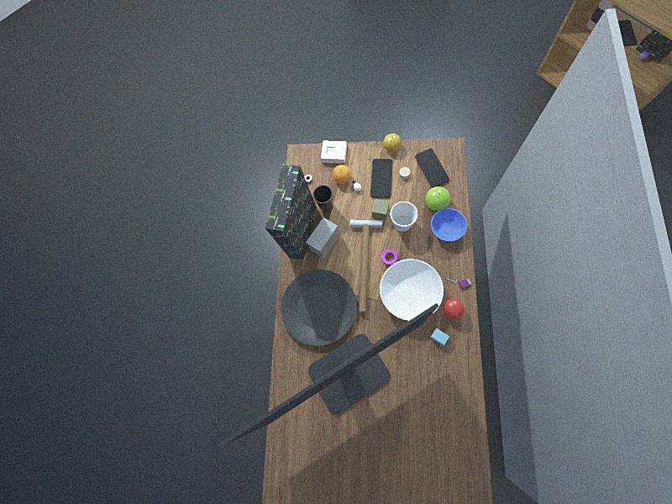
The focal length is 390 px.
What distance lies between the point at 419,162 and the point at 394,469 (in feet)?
3.280

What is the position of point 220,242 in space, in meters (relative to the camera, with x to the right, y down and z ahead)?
(-0.647, -0.054, 2.187)

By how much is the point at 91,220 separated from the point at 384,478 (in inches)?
85.16

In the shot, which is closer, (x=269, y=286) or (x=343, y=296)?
(x=343, y=296)

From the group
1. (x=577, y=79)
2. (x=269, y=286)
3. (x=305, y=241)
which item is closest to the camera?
(x=577, y=79)

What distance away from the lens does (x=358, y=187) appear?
4.545 feet

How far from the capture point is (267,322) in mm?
2025

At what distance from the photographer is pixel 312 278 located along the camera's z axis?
1.320 metres

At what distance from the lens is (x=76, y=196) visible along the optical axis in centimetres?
238.5

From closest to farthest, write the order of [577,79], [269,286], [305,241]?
[577,79] → [305,241] → [269,286]

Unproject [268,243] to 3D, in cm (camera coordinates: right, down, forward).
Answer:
(-37.3, -4.9, 215.3)

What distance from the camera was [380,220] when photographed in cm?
134.4

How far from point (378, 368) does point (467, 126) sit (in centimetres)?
159.9

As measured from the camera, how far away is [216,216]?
2.237 metres

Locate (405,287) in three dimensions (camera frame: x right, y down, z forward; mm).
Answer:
(228, 117, 1283)

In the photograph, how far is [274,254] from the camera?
2.130m

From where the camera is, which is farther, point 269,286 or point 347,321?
point 269,286

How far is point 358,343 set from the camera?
124.5cm

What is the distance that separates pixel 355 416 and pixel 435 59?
2.127 m

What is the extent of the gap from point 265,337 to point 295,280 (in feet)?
2.618

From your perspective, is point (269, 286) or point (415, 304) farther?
point (269, 286)

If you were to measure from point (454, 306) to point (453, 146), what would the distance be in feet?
1.955

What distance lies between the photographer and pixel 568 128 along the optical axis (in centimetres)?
111.4
